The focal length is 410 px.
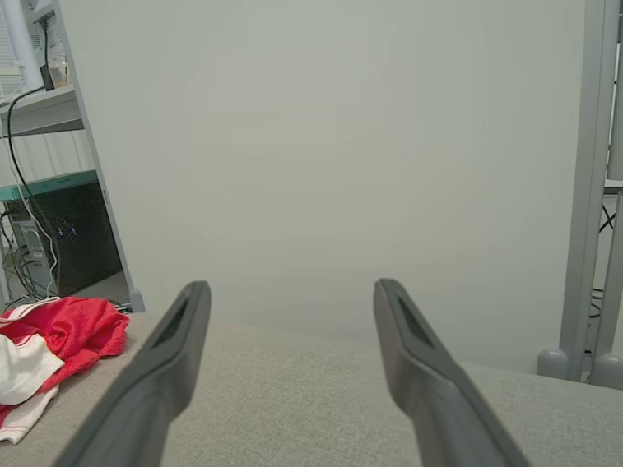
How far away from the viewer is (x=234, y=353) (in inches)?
17.02

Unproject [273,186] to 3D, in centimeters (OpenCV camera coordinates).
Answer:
(-7.0, -8.6, 73.9)

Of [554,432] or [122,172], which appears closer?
[554,432]

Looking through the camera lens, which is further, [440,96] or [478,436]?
[440,96]

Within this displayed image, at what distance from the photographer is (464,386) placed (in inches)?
2.98

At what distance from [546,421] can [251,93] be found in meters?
0.630

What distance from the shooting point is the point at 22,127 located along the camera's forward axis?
3.908 feet

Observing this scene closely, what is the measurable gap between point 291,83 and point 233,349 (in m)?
0.444

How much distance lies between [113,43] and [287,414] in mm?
848

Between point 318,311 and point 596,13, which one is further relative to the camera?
point 318,311

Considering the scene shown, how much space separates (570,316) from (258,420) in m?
0.474

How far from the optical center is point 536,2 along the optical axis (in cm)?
50.6

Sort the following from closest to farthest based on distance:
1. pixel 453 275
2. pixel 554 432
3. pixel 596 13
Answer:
pixel 554 432 < pixel 596 13 < pixel 453 275

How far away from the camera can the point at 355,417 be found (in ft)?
1.013

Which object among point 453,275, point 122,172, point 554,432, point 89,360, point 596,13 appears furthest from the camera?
point 122,172

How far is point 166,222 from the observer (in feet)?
2.943

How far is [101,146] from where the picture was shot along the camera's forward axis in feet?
3.032

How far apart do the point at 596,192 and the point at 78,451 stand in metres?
0.615

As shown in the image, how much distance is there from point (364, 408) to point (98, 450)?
291 millimetres

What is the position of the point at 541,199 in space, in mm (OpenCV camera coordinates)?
(301, -45, 552)

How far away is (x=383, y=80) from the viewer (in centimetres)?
60.8

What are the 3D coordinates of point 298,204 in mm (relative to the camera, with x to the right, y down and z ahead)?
(-25, -52, 726)

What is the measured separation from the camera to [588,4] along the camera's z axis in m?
0.484
